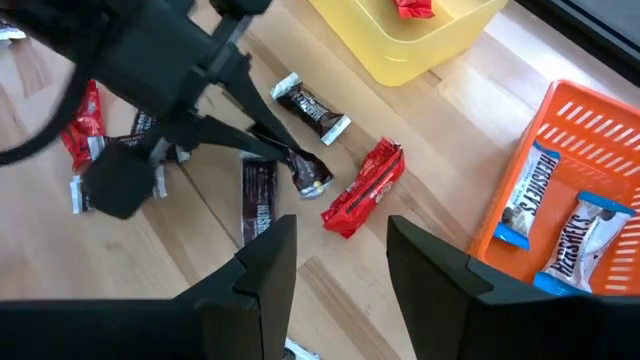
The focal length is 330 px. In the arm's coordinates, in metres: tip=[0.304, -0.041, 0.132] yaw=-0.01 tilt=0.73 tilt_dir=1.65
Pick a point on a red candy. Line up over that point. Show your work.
Red candy: pixel (345, 216)
Spot straight below the gripper: (347, 271)
Offset right in the picture ~ 0.000 m
Offset up in the picture ~ 0.037 m
Picture right, in the arm's axes = (cos(yaw), sin(yaw)) = (cos(-0.01), sin(-0.01)) = (1.000, -0.010)
Picture up, in the arm's axes = (-sin(yaw), cos(yaw)) = (0.010, 1.000)
Move = offset right * picture right + offset up * picture up = 0.000 * (1.000, -0.010) + 0.037 * (0.010, 1.000) = (0.000, 0.037) m
New position = tip + move = (0.304, -0.041) + (0.000, 0.037) = (0.304, -0.004) m
Length of the move = sqrt(0.000**2 + 0.037**2) = 0.037 m
Lined up before moving (within 0.02 m)? 0.037 >= 0.02, so no
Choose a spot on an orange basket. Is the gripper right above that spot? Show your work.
Orange basket: pixel (585, 125)
Spot straight below the gripper: (347, 271)
Offset right in the picture ~ 0.180 m
Offset up in the picture ~ 0.102 m
Picture right, in the arm's axes = (cos(yaw), sin(yaw)) = (cos(-0.01), sin(-0.01)) = (1.000, -0.010)
Picture up, in the arm's axes = (-sin(yaw), cos(yaw)) = (0.010, 1.000)
Move = offset right * picture right + offset up * picture up = 0.180 * (1.000, -0.010) + 0.102 * (0.010, 1.000) = (0.181, 0.100) m
New position = tip + move = (0.304, -0.041) + (0.181, 0.100) = (0.485, 0.059) m
Length of the move = sqrt(0.181**2 + 0.100**2) = 0.207 m
Lined up (within 0.02 m)? 0.207 >= 0.02, so no
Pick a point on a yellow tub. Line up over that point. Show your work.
Yellow tub: pixel (401, 46)
Spot straight below the gripper: (347, 271)
Offset right in the picture ~ 0.042 m
Offset up in the picture ~ 0.150 m
Picture right, in the arm's axes = (cos(yaw), sin(yaw)) = (cos(-0.01), sin(-0.01)) = (1.000, -0.010)
Picture up, in the arm's axes = (-sin(yaw), cos(yaw)) = (0.010, 1.000)
Move = offset right * picture right + offset up * picture up = 0.042 * (1.000, -0.010) + 0.150 * (0.010, 1.000) = (0.044, 0.150) m
New position = tip + move = (0.304, -0.041) + (0.044, 0.150) = (0.348, 0.109) m
Length of the move = sqrt(0.044**2 + 0.150**2) = 0.156 m
Lined up before moving (within 0.02 m)? 0.156 >= 0.02, so no
